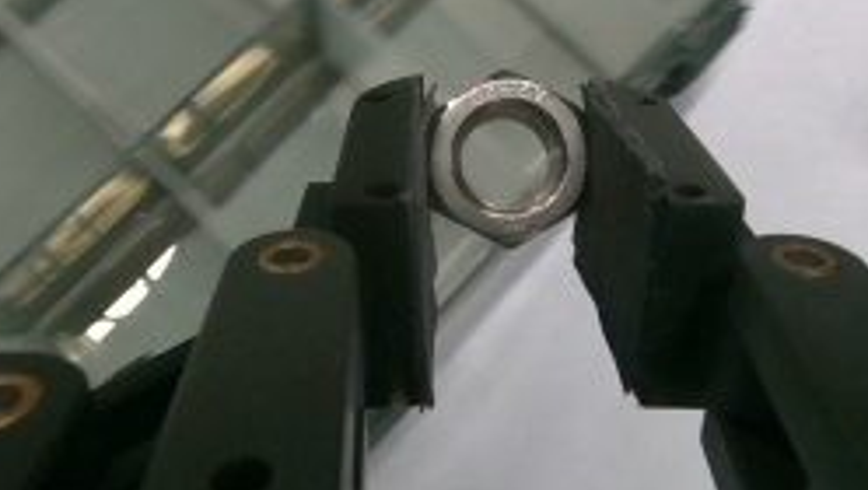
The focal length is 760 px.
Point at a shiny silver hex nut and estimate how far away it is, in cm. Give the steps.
Position in the image: (509, 99)
Endpoints: (438, 123), (579, 194)
Span in the image = √((579 − 438)² + (194 − 123)²) = 158 px
Real span ≈ 2.1 cm
Depth = focal length × real span ÷ span in the image = 760 × 2.1 ÷ 158 = 10.1 cm
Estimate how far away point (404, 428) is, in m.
0.183
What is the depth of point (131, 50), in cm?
18.5
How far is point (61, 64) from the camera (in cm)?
18.0
